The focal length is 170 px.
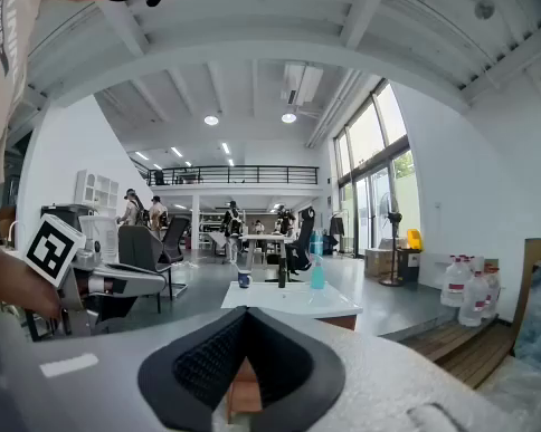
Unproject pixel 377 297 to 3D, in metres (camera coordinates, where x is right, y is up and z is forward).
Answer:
(1.384, -1.004, 1.871)

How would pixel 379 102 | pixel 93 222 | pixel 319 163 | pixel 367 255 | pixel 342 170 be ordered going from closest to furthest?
pixel 93 222 < pixel 367 255 < pixel 379 102 < pixel 342 170 < pixel 319 163

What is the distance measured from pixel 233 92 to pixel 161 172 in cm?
455.7

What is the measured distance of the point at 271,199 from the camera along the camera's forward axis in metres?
7.433

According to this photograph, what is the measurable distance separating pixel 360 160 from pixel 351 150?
0.647m

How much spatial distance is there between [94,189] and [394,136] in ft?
20.944

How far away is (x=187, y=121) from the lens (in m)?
6.679

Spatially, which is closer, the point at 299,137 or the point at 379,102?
the point at 379,102

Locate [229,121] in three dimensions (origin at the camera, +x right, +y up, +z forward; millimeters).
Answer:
(-1725, 4284, 6936)

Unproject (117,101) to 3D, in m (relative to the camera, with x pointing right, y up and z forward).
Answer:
(-5.681, 4.654, 4.313)

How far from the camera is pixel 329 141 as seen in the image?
20.171 feet

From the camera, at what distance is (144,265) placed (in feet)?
3.763

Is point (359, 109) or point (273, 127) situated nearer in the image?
point (359, 109)

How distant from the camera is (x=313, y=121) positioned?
6.477 m

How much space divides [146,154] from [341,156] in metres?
9.063

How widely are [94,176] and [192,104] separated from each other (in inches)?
212.05

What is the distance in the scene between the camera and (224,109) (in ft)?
20.940

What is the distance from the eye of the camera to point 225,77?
482.7 cm

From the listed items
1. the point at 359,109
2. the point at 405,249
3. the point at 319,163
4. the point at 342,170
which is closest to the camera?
the point at 405,249

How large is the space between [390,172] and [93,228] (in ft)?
16.721

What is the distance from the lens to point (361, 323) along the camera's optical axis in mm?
1318

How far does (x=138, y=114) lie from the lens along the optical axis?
5.460 metres

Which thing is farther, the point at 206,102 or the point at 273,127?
the point at 273,127
